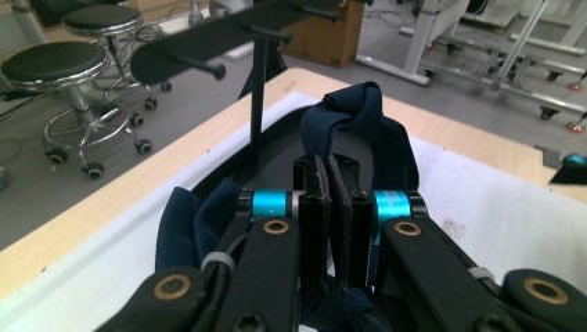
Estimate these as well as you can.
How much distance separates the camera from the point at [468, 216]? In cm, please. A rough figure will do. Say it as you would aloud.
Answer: thirty-three centimetres
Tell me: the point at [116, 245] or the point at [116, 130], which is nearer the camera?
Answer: the point at [116, 245]
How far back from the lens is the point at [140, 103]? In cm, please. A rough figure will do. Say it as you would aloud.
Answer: one hundred sixty-two centimetres
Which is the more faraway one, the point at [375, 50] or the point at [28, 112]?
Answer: the point at [375, 50]
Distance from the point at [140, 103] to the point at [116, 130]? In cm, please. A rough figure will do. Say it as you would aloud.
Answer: forty-seven centimetres
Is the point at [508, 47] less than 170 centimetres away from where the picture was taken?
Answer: no
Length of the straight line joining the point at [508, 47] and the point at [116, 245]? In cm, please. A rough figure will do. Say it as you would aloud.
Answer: two hundred eighty-six centimetres
